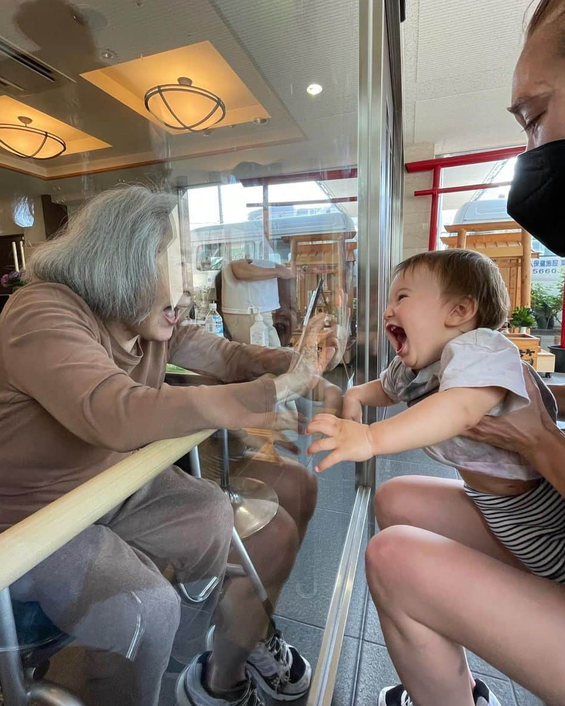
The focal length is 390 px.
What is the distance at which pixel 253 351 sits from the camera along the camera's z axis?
954 millimetres

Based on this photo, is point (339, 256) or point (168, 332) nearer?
point (168, 332)

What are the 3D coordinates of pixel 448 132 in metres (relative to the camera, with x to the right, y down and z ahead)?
(1.82, -2.41, 4.08)

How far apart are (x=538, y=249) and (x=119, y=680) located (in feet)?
16.9

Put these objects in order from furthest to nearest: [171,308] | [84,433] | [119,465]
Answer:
[171,308]
[84,433]
[119,465]

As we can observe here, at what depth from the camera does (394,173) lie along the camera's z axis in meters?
3.14

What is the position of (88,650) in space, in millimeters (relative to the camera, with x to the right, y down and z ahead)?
(-289, 443, 611)

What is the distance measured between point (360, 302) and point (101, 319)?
102 centimetres

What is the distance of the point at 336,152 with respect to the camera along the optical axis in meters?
1.28

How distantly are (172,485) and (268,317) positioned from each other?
44 centimetres

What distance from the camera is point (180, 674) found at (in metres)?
0.72

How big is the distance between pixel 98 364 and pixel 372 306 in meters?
1.14

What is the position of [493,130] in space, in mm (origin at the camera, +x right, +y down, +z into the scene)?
(2259, -2385, 3972)

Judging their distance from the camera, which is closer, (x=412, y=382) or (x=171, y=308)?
(x=171, y=308)

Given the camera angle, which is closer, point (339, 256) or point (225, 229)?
point (225, 229)

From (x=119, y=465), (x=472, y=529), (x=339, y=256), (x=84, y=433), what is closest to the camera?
(x=119, y=465)

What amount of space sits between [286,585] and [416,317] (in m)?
0.76

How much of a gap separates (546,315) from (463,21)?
3.62 metres

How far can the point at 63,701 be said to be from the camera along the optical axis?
0.55 meters

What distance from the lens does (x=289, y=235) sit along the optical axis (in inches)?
38.1

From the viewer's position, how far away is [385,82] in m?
1.60

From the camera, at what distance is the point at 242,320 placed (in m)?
0.89

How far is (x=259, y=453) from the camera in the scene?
88cm
